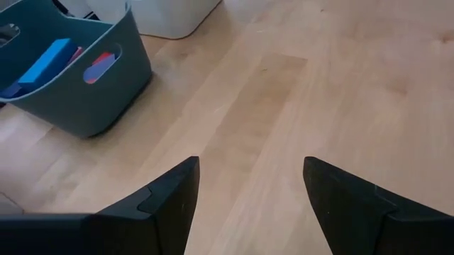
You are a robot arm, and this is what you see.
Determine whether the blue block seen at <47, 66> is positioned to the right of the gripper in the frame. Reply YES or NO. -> NO.
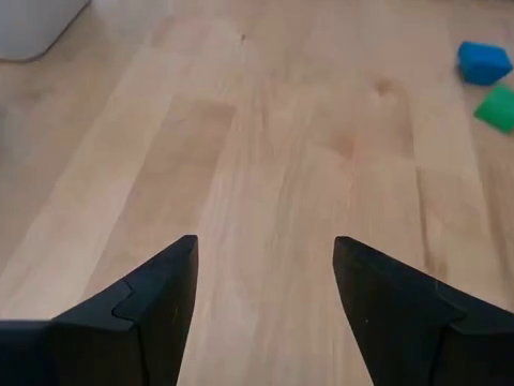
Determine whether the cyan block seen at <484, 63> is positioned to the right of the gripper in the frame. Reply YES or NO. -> YES.
